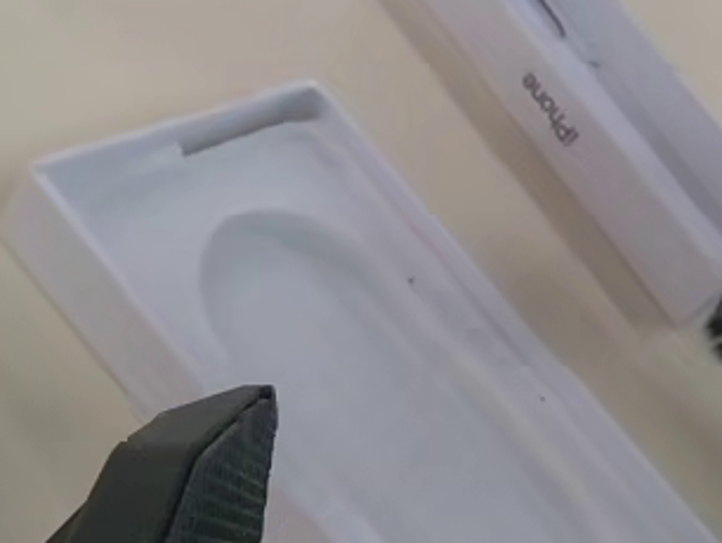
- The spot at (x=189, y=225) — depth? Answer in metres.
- 0.213 m
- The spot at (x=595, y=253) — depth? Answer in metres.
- 0.324 m
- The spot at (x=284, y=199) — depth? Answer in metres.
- 0.238 m
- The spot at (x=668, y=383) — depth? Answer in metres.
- 0.302 m
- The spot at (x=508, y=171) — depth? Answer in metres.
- 0.322 m
